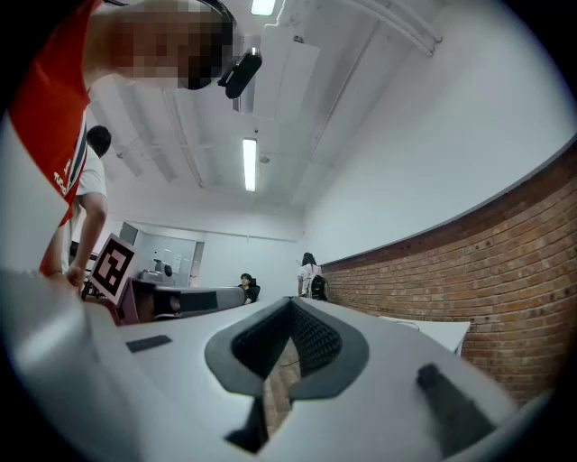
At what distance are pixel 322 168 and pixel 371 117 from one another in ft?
4.257

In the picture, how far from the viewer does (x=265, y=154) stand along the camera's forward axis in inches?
82.17

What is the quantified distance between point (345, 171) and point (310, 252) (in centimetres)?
190.6

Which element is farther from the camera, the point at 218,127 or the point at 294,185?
the point at 294,185

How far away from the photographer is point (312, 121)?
180.6 centimetres

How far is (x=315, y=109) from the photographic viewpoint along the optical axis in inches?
63.72

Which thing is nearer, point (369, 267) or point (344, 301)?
point (369, 267)

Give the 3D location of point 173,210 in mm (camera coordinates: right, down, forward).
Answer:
(-3282, -565, 3112)

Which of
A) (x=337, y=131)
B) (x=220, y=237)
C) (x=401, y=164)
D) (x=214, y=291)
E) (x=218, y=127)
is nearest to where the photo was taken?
(x=214, y=291)

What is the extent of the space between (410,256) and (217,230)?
3.740 m

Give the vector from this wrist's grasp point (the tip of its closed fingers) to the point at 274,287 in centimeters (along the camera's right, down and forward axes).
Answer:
(-37.8, 129.0, 298.1)

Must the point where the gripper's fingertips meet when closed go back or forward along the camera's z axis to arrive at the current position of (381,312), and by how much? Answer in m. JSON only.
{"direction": "forward", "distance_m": 1.078}

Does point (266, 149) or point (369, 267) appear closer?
point (369, 267)

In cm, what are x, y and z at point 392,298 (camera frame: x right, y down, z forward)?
(102.6, 67.9, 110.5)

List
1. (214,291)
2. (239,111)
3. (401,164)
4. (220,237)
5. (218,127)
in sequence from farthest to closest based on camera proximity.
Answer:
(220,237) → (218,127) → (239,111) → (401,164) → (214,291)

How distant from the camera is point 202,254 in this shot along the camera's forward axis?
9.950 feet

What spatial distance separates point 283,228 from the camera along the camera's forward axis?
3.685 m

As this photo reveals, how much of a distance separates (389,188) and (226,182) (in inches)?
144.55

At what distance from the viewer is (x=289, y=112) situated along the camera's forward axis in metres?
1.264

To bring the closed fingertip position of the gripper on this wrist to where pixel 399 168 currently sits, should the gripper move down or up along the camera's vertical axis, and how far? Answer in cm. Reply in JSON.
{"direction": "up", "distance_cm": 65.3}

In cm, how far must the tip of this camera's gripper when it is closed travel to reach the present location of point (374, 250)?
171.2

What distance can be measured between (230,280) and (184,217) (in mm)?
2112

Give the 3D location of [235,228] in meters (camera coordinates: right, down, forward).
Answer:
(-1.422, -0.054, 3.382)

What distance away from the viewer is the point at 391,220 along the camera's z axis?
3.714 ft

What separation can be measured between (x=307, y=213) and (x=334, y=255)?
5.826 feet

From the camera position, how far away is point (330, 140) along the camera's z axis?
193.5 cm

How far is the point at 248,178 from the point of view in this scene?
249.4cm
